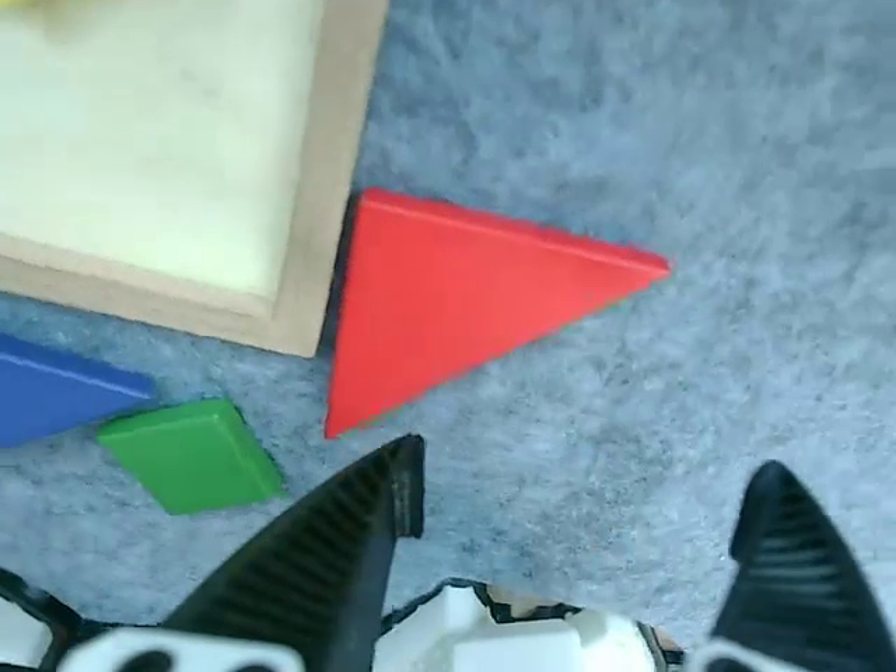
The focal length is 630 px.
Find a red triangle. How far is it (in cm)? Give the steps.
Pixel: (448, 294)
Opposite edges: (424, 198), (499, 355)
Span in the image = sqrt((499 - 424)^2 + (355 - 198)^2) = 174 px
True span ≈ 4.1 cm
Depth = focal length * true span / span in the image = 630 * 4.1 / 174 = 14.8 cm
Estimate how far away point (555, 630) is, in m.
0.21
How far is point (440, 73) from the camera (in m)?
0.12
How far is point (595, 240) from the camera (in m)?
0.14
